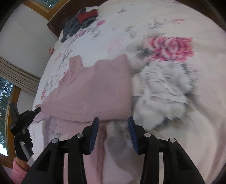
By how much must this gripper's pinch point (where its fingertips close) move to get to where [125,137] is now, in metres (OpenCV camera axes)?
(0.020, 0.034, 0.005)

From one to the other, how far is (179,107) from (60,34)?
1590mm

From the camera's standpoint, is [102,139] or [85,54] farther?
[85,54]

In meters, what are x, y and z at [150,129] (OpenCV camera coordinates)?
(0.057, 0.052, 0.117)

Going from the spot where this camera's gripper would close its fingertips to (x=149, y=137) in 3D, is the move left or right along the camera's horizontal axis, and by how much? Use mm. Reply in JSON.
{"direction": "right", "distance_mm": 33}

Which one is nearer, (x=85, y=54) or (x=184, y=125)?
(x=184, y=125)

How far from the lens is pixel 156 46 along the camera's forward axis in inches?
6.01

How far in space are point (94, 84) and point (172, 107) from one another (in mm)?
185

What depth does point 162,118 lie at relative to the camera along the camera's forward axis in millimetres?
110

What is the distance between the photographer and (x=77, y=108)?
0.771ft

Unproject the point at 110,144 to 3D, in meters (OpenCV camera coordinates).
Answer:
(-0.004, 0.090, 0.142)

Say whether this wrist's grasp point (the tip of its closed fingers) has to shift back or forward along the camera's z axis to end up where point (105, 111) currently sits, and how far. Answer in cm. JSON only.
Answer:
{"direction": "forward", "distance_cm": 4.2}

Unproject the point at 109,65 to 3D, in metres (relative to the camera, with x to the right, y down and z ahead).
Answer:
(-0.007, -0.072, 0.203)

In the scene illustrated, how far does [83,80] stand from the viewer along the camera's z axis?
0.28m

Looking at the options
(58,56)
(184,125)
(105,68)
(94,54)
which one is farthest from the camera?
(58,56)

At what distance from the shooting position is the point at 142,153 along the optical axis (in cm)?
6.3

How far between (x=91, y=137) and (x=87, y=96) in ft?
0.53

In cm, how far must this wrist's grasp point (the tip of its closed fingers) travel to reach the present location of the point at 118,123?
3.0

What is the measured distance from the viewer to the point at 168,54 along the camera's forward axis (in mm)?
129

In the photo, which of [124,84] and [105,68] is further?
[105,68]

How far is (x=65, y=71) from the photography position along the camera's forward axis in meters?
0.42

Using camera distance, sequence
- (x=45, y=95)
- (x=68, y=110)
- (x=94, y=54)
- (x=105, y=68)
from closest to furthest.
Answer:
(x=105, y=68)
(x=68, y=110)
(x=94, y=54)
(x=45, y=95)

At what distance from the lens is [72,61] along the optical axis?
0.37 metres

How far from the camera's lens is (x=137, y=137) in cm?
7.5

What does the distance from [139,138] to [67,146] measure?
0.07 metres

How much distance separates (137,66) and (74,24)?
1.06 metres

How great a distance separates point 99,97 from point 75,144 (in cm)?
13.9
